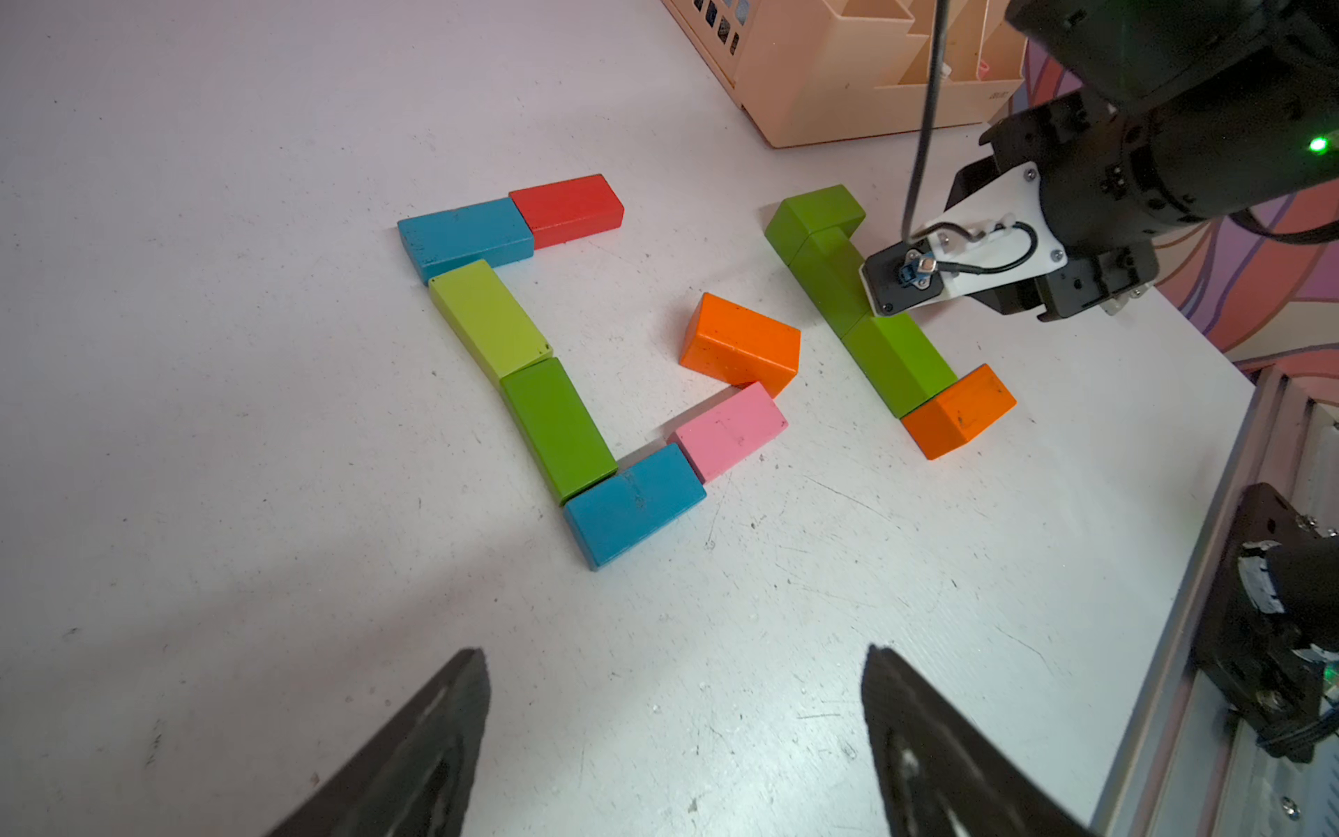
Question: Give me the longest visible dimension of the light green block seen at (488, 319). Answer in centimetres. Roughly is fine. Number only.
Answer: 6

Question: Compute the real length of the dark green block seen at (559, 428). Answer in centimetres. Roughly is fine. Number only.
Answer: 6

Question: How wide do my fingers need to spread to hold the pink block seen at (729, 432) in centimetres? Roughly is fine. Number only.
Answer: 3

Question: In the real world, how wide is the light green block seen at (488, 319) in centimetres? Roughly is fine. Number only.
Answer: 3

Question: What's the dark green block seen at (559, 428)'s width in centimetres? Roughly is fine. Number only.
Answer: 3

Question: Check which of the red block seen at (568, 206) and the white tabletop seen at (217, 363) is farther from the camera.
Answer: red block

